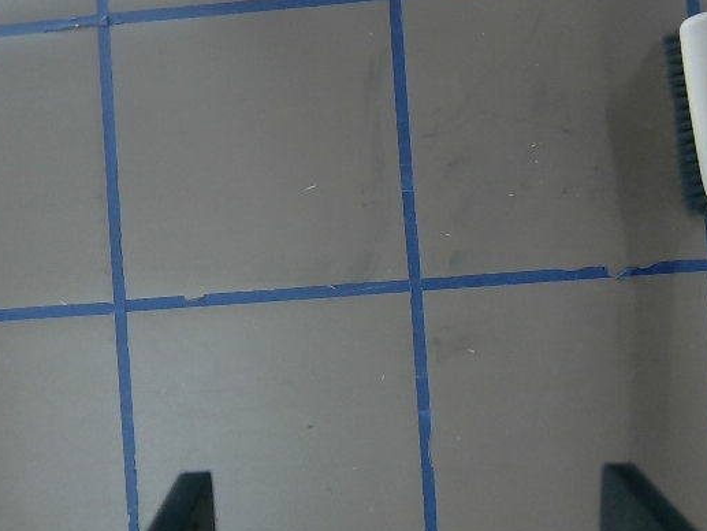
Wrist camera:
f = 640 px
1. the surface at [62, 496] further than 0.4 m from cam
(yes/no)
Yes
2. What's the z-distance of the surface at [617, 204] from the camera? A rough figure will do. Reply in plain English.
By my estimate, the surface at [617, 204] is 0.51 m from the camera.
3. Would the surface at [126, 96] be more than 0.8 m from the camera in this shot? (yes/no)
No
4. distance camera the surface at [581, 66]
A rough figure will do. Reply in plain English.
The scene depth at the surface at [581, 66] is 0.50 m.
